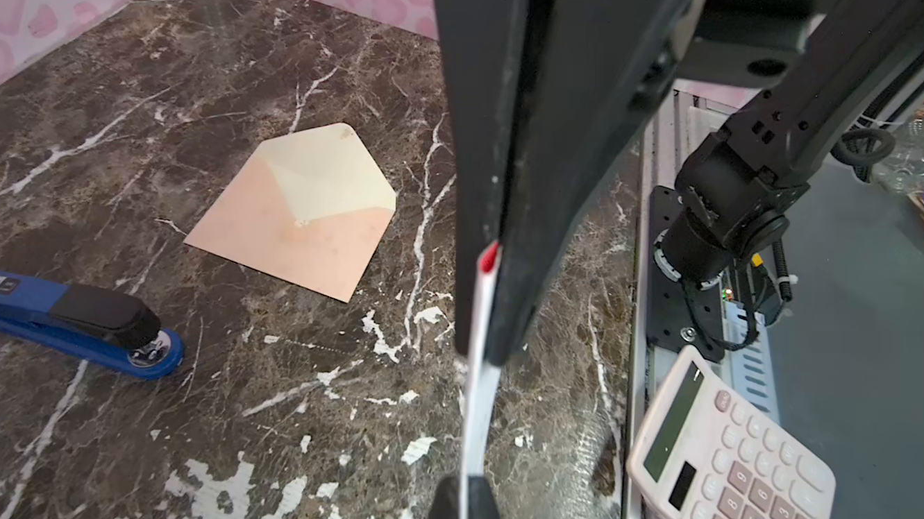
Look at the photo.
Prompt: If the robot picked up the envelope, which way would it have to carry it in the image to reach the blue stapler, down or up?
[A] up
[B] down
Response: [B]

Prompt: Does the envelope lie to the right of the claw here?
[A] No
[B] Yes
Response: [A]

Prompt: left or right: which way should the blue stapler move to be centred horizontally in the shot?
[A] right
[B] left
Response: [A]

